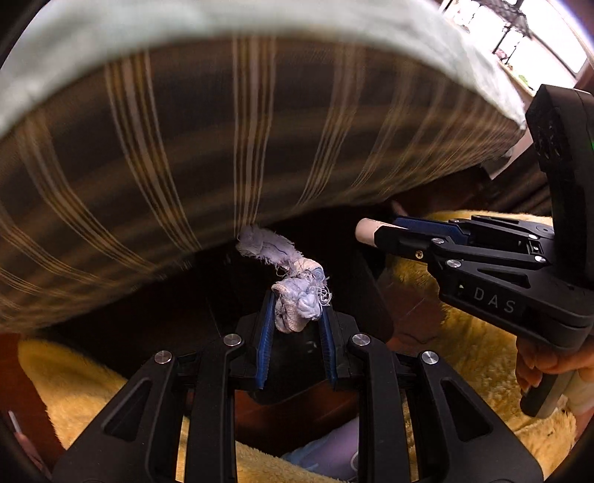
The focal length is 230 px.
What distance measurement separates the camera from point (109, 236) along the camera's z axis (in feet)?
0.247

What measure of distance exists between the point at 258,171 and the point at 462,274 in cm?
9.1

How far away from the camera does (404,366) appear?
0.067 metres

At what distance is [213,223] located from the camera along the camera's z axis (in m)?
0.111

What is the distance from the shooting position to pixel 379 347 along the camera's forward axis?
0.235 ft

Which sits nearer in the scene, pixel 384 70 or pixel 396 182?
pixel 384 70

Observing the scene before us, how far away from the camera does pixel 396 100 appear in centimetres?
8.9

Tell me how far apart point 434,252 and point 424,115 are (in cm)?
8.2

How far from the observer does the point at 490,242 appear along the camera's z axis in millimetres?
115

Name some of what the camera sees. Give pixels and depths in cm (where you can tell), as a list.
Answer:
- crumpled pale blue-white tissue wad (293, 297): 11.5 cm
- pale green sheet (111, 44)

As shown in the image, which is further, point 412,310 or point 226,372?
point 412,310

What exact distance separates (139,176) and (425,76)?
13.5 centimetres

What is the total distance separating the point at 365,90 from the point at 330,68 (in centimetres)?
2.2

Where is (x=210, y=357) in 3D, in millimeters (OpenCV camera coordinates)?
(-30, 40, 67)

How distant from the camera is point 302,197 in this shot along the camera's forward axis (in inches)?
5.09

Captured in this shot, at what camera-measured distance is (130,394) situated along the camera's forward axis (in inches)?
1.75

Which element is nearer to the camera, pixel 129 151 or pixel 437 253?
pixel 129 151

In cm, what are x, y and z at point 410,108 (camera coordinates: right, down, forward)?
(6.0, -7.0, 9.7)
